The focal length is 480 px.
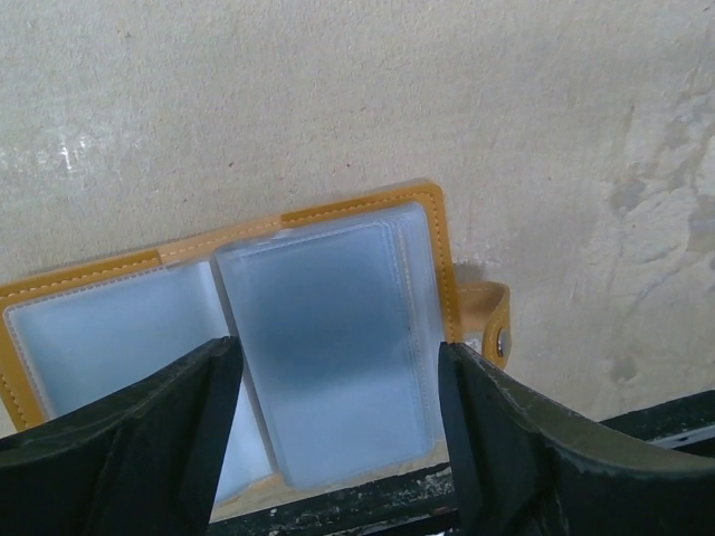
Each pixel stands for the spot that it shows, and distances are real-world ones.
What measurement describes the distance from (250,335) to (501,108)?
12.0 cm

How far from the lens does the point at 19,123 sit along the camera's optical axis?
149 millimetres

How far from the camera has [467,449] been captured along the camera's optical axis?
0.111 metres

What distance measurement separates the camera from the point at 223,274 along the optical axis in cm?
15.5

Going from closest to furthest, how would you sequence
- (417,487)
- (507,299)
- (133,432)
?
(133,432), (507,299), (417,487)

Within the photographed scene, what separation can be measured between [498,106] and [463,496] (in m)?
0.131

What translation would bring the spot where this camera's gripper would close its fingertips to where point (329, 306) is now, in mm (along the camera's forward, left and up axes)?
(13, 4, 13)

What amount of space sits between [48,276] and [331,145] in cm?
10.0

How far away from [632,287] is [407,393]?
112mm

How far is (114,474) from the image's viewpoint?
0.072 metres

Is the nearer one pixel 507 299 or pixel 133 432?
pixel 133 432

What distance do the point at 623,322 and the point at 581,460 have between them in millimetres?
173

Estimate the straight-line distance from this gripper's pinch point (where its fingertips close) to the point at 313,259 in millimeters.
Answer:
31

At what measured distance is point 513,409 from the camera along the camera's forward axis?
0.088 meters

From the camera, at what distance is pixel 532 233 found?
0.621ft

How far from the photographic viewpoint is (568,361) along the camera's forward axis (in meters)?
0.209

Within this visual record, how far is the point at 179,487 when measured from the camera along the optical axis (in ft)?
0.322

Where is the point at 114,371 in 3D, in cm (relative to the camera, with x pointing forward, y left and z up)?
(15.4, 7.8, -3.3)

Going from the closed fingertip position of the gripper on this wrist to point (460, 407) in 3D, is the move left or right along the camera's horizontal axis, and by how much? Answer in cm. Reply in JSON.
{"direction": "right", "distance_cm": 3.1}

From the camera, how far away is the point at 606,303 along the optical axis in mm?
204

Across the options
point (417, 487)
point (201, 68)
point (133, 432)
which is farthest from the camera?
point (417, 487)

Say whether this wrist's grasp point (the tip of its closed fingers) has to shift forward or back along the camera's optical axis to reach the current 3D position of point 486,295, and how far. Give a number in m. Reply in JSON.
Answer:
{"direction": "forward", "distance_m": 0.036}

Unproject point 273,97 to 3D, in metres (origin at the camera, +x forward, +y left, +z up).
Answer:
(0.160, 0.028, 0.056)

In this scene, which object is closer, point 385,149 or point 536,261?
point 385,149

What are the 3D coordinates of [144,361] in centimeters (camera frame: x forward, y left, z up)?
(15.7, 7.0, -3.1)

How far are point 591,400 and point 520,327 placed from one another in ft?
0.183

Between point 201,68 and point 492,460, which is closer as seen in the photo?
point 492,460
